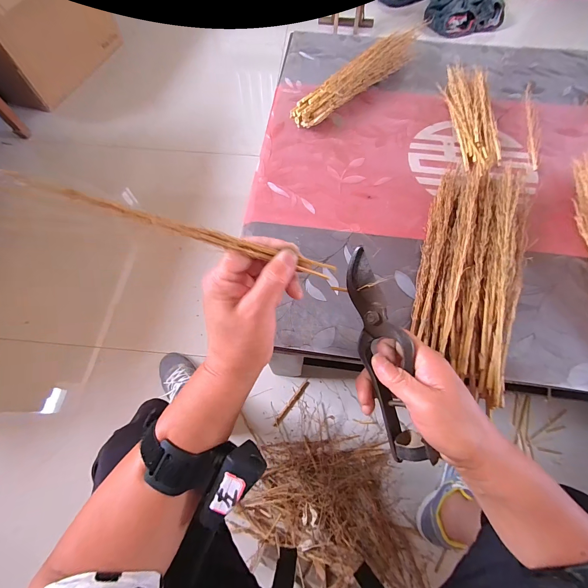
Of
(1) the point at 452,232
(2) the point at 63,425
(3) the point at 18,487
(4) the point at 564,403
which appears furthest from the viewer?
(2) the point at 63,425

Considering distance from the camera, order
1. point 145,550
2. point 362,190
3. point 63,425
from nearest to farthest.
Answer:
point 145,550
point 362,190
point 63,425

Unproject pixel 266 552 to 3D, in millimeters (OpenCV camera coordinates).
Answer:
(-59, 553, 612)

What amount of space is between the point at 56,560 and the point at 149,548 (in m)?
0.071

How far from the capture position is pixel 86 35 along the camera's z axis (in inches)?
47.74

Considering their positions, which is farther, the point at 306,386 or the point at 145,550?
the point at 306,386

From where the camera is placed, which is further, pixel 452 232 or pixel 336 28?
pixel 336 28

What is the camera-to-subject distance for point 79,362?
1.511 m

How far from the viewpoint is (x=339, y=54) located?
581 mm

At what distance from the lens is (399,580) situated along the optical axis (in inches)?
23.87

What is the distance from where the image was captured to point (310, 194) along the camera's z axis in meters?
0.427

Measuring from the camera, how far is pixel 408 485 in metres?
0.683

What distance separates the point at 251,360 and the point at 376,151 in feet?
1.331

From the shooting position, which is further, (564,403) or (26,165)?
(26,165)

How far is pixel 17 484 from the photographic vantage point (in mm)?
1308

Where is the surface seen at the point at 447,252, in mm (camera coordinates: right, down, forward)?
(198, -54, 368)

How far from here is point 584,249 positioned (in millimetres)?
394

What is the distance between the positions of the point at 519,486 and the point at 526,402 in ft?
2.347

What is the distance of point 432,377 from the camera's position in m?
0.233

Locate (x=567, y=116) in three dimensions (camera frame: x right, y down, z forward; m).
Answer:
(0.487, -0.316, 0.509)

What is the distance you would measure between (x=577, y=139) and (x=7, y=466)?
211.2cm

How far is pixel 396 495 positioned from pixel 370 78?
0.876 metres

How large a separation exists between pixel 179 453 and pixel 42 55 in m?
1.587
